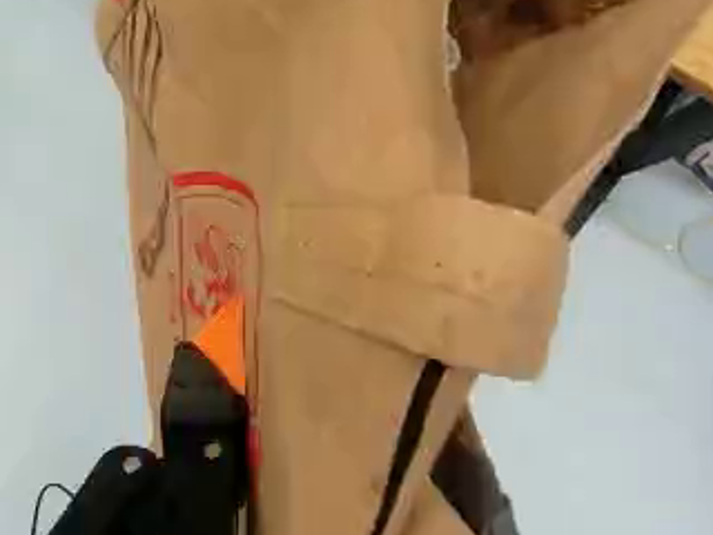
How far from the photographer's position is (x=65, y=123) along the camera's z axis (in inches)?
49.51

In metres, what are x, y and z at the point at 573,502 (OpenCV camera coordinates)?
(0.455, 0.505, 1.308)

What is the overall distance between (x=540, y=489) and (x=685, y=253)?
0.62 m

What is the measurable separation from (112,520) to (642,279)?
56.39 inches

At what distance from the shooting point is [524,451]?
1305mm

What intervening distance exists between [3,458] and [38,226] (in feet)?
1.86

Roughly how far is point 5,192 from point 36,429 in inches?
23.56

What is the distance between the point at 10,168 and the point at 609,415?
1545mm

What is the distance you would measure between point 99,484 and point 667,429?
4.767 ft

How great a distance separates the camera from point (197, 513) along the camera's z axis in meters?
0.11

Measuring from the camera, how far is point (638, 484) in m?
1.33

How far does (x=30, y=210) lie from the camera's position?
48.33 inches

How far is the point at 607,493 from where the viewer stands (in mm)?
1318

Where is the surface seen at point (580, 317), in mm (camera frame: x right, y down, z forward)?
(489, 108, 1342)

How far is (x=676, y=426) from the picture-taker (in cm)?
134.6

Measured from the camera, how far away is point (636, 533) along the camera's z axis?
1318 millimetres

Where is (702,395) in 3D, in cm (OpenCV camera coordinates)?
(73.9, 27.5, 135.9)

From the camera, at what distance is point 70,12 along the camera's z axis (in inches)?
50.55
